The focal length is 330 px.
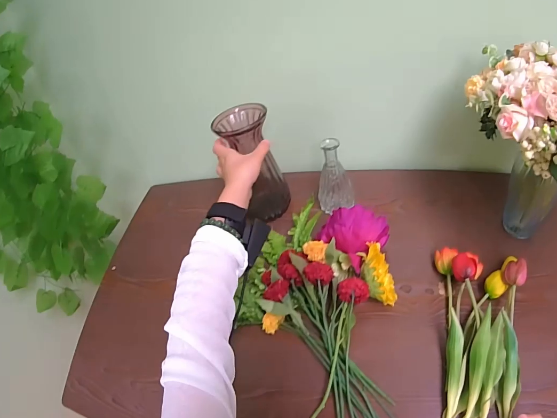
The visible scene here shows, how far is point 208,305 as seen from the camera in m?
0.325

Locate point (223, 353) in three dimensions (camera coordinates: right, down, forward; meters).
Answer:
(-0.060, 0.142, 0.305)

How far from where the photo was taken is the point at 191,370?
0.922 feet

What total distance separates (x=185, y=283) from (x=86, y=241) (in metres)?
0.522

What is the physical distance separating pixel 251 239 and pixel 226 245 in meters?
0.070

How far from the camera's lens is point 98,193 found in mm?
658

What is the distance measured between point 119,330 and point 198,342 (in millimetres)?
353

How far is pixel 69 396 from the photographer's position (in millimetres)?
465

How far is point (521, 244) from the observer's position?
0.486 meters

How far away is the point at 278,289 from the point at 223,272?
0.417ft

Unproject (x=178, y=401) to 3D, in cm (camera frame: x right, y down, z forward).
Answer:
(-9.7, 16.5, 24.7)

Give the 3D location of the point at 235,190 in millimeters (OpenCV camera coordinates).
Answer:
(-58, -25, 441)

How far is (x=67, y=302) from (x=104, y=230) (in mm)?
206

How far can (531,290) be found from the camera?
16.19 inches

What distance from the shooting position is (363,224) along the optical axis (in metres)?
0.481

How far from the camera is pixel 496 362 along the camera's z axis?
12.69 inches

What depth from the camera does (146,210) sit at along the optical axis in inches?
30.18
